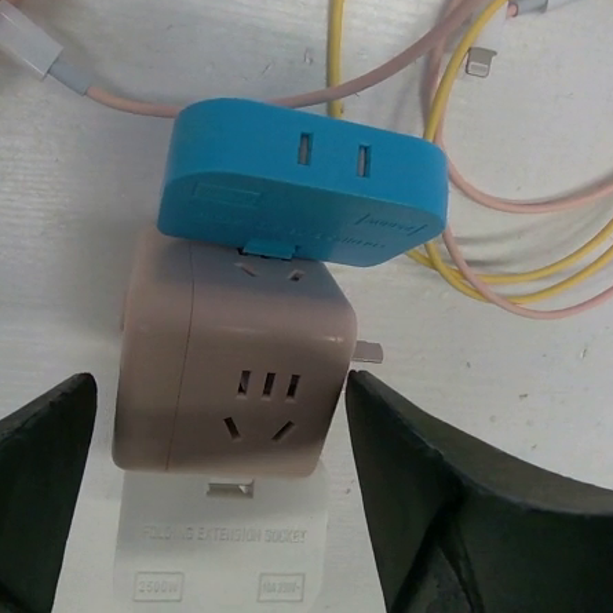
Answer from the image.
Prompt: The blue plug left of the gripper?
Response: no

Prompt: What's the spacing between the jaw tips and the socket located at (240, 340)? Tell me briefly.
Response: Distance from the claw tips to the socket located at (240, 340) is estimated at 36 mm.

